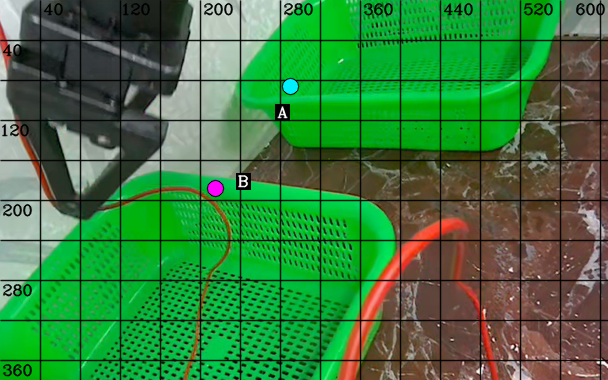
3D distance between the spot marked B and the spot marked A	9.9 inches
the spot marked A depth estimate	29.2 inches
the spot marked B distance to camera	21.3 inches
